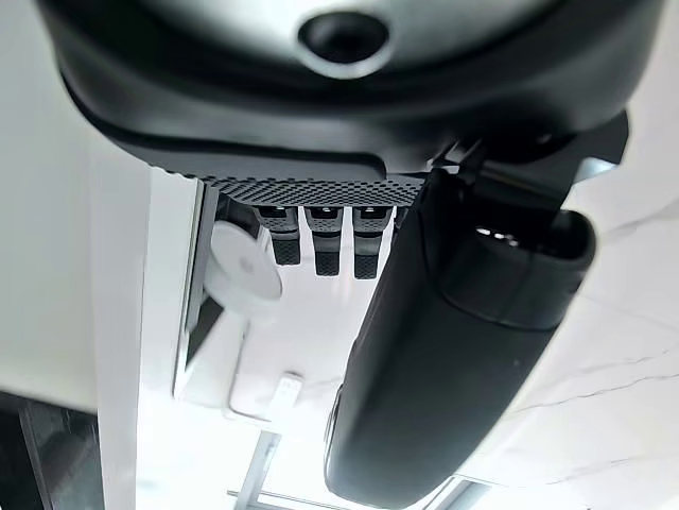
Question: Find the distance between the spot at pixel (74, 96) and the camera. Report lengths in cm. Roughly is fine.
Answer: 6 centimeters or so.

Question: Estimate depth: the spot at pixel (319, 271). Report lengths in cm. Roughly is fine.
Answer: It's about 18 centimeters away.

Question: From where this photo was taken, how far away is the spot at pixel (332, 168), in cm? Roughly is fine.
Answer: The depth is 7 centimeters.

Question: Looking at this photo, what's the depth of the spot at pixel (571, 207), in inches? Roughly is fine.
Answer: Looks like 26 inches.

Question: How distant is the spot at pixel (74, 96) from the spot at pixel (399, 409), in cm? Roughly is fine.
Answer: Looks like 9 centimeters.

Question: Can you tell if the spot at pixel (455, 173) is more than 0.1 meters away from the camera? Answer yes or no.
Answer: No.

